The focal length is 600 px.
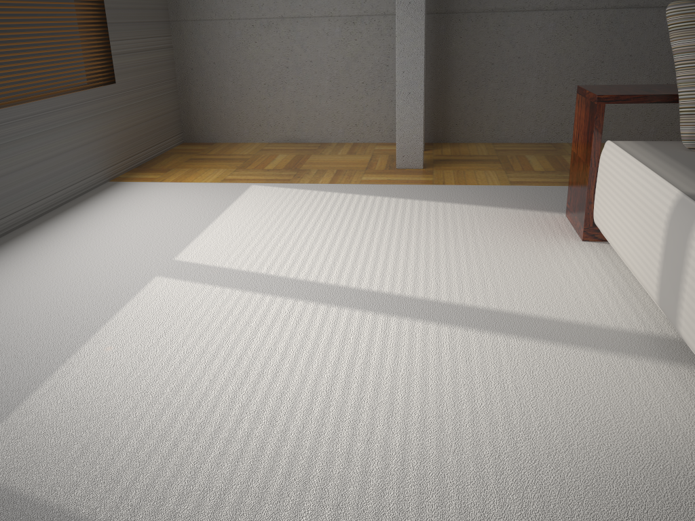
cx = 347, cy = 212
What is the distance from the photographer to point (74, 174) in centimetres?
392

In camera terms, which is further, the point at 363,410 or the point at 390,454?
the point at 363,410

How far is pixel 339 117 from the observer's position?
17.6 ft

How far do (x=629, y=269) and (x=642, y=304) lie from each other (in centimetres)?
34

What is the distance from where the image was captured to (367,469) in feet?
4.98

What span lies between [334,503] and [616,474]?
0.70 meters

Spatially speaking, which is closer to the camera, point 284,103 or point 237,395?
point 237,395

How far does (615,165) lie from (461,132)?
275 centimetres

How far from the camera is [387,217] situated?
340 cm

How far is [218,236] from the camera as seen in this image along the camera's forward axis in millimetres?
3179

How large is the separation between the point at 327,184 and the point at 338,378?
2.32m

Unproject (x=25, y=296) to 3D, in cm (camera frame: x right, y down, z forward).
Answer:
(-137, 35, 254)

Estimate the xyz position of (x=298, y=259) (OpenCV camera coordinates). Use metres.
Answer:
(-0.23, 0.22, 2.85)

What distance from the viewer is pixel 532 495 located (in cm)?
142

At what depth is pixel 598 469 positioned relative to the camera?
150 centimetres

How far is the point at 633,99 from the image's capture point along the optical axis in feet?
8.95

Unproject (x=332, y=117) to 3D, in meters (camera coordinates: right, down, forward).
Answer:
(-0.14, -0.85, 5.37)

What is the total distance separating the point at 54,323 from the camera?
2.31m

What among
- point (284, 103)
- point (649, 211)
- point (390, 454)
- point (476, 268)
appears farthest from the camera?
point (284, 103)

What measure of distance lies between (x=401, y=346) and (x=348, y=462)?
0.59 m

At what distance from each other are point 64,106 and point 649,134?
452 centimetres

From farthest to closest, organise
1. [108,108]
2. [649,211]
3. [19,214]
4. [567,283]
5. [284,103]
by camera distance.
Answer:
1. [284,103]
2. [108,108]
3. [19,214]
4. [567,283]
5. [649,211]

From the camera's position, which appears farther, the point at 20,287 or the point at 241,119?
the point at 241,119
